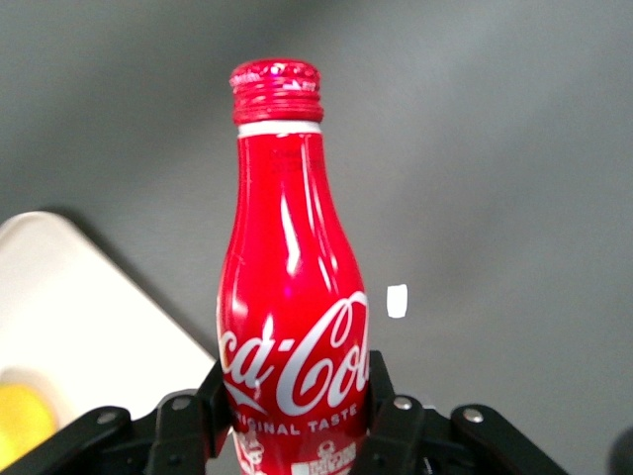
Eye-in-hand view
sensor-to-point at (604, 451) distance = 38 cm
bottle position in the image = (293, 296)
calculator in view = no
